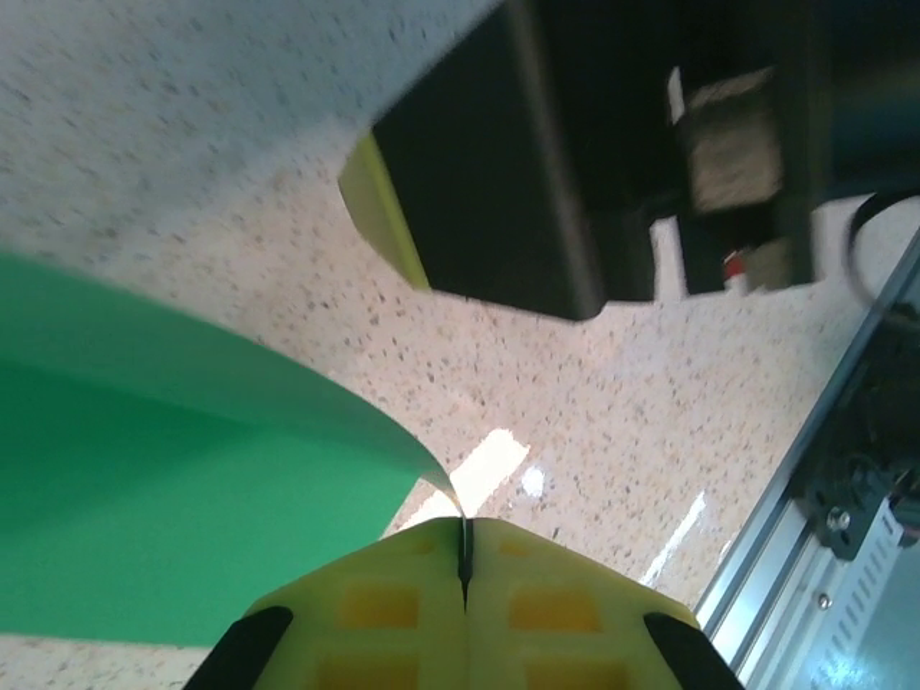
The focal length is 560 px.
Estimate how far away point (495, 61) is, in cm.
9.3
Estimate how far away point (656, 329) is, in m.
0.306
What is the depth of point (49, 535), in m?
0.173
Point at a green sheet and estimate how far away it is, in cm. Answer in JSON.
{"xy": [187, 470], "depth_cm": 19.0}
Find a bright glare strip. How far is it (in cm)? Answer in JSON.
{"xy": [653, 574], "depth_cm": 28.8}
